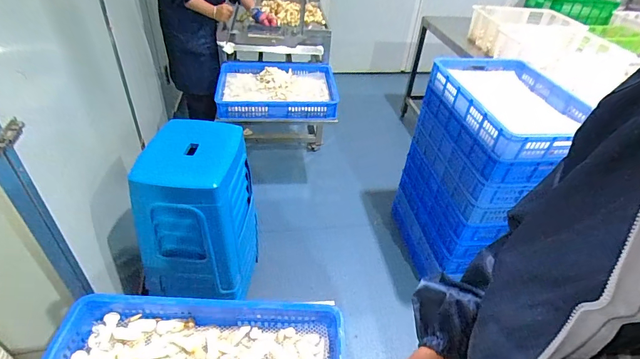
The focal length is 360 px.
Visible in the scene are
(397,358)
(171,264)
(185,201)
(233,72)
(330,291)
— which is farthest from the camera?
(233,72)

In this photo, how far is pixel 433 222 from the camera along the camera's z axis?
1500 millimetres

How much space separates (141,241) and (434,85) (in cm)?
125.7

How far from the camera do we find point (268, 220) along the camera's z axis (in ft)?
6.285

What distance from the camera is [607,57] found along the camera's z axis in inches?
66.74

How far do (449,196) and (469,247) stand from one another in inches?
8.84

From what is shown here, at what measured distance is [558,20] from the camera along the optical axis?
2.017 metres

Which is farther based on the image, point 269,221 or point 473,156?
point 269,221

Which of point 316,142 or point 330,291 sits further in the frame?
point 316,142

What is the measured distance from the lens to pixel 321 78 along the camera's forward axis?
6.469ft

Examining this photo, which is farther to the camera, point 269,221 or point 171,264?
point 269,221

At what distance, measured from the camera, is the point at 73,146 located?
4.259 ft

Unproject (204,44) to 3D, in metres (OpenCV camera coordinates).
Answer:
(-0.592, -0.694, 1.820)

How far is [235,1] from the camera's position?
1802mm

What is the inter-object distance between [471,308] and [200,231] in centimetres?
88.4

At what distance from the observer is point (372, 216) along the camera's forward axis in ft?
5.981

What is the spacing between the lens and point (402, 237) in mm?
1738

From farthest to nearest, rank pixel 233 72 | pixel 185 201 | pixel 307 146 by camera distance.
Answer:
pixel 307 146 > pixel 233 72 > pixel 185 201

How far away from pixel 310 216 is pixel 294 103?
2.262 ft

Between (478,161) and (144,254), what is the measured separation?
115.0 cm

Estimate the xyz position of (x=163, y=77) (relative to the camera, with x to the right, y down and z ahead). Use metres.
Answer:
(-0.865, -0.565, 1.960)

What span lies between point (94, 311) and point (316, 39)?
158.2 cm

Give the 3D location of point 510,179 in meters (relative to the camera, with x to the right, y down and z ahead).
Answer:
(0.628, -0.001, 1.174)
